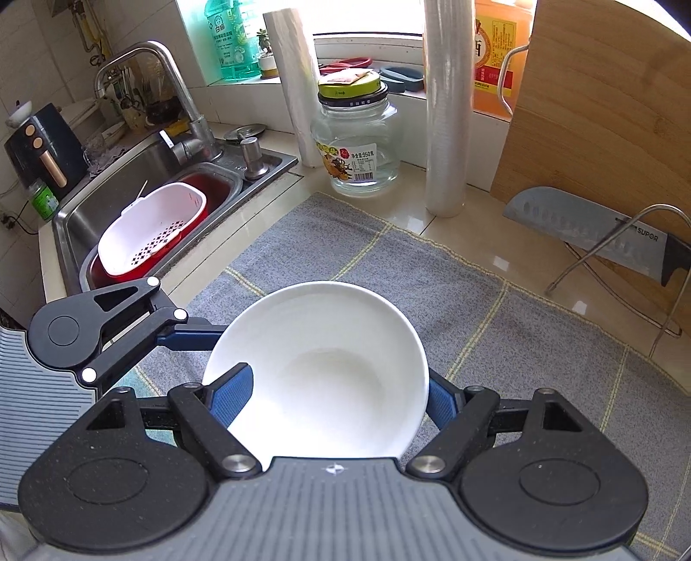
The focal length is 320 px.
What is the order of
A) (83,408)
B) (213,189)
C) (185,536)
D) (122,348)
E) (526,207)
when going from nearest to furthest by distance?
(185,536) < (83,408) < (122,348) < (526,207) < (213,189)

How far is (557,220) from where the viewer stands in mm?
245

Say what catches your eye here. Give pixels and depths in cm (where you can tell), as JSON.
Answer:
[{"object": "glass jar", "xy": [356, 143]}, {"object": "film roll", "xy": [445, 108]}, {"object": "sink", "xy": [129, 172], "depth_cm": 74.5}, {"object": "cutting board", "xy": [595, 121]}, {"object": "knife", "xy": [595, 237], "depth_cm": 21.9}, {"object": "tabletop", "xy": [454, 225], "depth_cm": 35.3}]

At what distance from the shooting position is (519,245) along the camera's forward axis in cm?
31.9

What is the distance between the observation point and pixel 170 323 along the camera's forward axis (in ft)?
0.509

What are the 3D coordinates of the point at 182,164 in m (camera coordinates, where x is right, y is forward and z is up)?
(-0.291, 0.533, 0.254)

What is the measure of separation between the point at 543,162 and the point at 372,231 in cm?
20.1

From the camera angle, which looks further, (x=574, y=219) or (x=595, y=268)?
(x=595, y=268)

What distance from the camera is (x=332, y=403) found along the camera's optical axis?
0.521ft

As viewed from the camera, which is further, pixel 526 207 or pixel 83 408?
pixel 526 207

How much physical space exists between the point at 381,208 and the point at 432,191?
0.228 feet

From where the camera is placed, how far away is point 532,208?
260mm

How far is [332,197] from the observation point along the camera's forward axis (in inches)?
16.12

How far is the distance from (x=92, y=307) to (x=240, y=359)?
0.281 feet

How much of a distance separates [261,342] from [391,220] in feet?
0.854

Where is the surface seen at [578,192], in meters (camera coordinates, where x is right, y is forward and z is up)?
(0.223, 0.219, 0.094)

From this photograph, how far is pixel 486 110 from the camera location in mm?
299

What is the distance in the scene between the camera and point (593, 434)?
52mm
